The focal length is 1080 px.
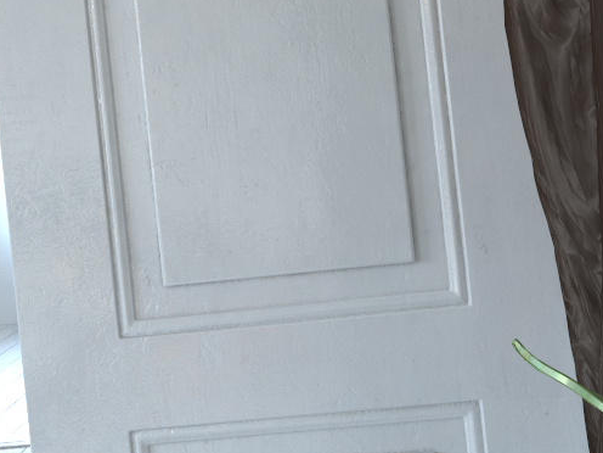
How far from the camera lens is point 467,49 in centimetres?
128

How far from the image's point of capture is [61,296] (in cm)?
130

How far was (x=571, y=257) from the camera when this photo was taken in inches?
39.1

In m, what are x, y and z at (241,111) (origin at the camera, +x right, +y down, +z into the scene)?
(-0.07, -0.14, 1.28)

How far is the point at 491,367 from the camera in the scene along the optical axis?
4.28 ft

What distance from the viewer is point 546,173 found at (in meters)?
0.99

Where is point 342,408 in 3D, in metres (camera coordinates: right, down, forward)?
(0.05, 0.22, 1.31)

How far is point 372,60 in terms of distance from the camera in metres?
1.28

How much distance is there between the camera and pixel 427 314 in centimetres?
130

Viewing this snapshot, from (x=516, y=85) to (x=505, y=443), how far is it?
1.63 ft

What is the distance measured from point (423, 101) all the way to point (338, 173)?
133 mm

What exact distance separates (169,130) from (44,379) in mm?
337

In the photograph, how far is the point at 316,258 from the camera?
4.25 ft

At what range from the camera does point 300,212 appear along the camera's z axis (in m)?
1.29

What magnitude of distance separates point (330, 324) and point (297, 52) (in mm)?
326

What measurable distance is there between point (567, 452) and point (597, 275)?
39 centimetres

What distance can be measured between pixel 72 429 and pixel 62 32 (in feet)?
1.57

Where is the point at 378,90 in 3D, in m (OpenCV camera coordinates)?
(0.09, -0.16, 1.28)
